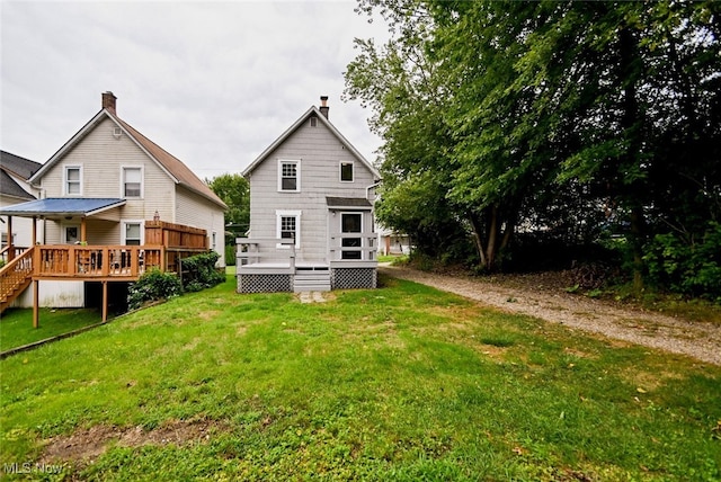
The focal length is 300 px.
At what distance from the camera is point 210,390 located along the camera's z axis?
11.9ft

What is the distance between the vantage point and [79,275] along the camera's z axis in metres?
10.0

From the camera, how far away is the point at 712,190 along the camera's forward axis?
6.59m

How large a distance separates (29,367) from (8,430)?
2215 millimetres

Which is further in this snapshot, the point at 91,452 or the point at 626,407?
the point at 626,407

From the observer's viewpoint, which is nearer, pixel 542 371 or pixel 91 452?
pixel 91 452

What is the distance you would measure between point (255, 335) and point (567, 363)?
199 inches

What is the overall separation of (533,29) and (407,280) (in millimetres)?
9107

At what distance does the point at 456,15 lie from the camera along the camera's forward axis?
8633 mm

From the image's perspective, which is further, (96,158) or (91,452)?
(96,158)

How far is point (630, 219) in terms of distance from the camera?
7.90 metres

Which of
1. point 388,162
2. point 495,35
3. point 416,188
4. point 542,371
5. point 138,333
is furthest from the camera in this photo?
point 388,162

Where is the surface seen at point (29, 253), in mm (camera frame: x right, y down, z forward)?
(-11417, 447, 10375)

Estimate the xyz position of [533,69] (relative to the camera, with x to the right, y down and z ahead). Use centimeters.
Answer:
(402, -399, 698)

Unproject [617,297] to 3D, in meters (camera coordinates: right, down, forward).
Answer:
(6.67, 1.47, 7.79)

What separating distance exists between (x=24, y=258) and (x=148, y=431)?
484 inches

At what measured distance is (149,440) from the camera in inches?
109

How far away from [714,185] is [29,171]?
35076mm

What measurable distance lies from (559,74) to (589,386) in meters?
6.63

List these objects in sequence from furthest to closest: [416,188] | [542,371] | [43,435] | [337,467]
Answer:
[416,188] → [542,371] → [43,435] → [337,467]

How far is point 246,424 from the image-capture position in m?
2.93

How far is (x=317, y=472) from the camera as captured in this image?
233cm

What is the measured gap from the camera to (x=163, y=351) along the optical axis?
4930 mm
